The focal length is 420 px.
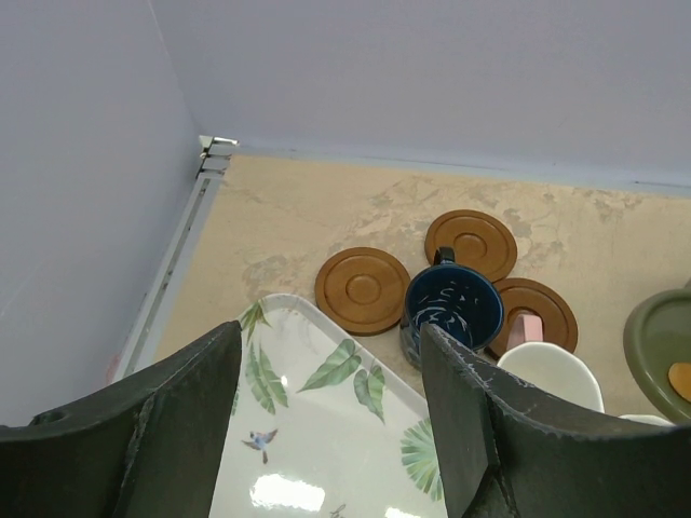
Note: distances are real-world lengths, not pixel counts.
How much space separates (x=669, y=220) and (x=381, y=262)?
388 millimetres

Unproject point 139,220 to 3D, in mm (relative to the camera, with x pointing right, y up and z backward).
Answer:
(-253, 50, -498)

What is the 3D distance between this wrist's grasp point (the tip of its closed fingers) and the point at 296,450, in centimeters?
28.4

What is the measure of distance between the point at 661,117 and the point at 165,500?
64.0 cm

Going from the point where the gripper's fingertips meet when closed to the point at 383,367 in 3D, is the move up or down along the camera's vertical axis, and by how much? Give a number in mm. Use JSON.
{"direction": "down", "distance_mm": 79}

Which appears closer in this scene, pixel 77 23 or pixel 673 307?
pixel 77 23

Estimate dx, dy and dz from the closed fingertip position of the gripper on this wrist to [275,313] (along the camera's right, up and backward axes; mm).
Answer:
(-76, -32, -316)

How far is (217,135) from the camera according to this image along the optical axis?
633 mm

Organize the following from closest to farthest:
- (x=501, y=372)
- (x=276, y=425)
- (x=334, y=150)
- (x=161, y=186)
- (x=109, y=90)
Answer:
(x=501, y=372), (x=276, y=425), (x=109, y=90), (x=161, y=186), (x=334, y=150)

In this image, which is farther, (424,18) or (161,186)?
(161,186)

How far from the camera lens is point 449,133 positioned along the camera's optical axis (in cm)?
57.7

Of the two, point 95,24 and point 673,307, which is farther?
point 673,307

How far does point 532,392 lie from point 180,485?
0.080 metres

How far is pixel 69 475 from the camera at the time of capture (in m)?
0.058

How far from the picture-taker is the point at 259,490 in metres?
0.368

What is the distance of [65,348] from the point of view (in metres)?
0.396

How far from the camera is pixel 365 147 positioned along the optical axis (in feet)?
2.002

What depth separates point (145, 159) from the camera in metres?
0.502

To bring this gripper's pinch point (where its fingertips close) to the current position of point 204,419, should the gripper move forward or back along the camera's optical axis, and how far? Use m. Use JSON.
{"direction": "back", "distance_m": 0.038}

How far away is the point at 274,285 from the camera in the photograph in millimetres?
488

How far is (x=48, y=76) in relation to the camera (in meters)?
0.348

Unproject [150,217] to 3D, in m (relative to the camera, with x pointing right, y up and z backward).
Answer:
(-0.251, 0.056, -0.520)

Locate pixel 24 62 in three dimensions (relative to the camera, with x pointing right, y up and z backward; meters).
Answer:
(-0.256, 0.156, -0.325)

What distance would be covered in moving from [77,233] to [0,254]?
0.082 m

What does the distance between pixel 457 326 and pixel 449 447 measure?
1.102ft

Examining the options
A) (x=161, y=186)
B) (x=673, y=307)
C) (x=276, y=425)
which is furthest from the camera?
(x=161, y=186)

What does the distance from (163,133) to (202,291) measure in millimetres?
217
